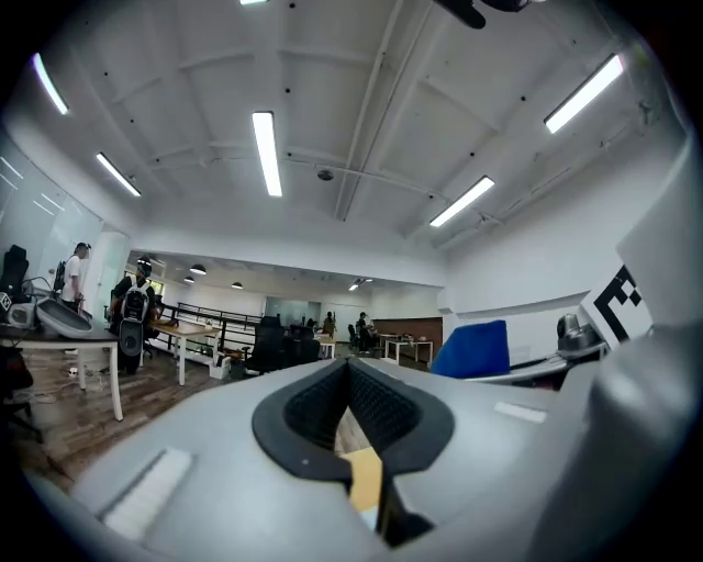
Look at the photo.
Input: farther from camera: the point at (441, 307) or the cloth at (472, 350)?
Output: point at (441, 307)
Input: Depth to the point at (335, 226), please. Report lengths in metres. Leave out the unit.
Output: 3.58
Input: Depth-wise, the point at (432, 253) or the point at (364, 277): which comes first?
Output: point at (364, 277)
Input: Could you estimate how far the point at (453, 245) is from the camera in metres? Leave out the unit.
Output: 3.81
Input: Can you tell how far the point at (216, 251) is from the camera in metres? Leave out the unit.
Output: 2.88
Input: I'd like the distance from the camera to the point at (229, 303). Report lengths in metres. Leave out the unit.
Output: 4.77
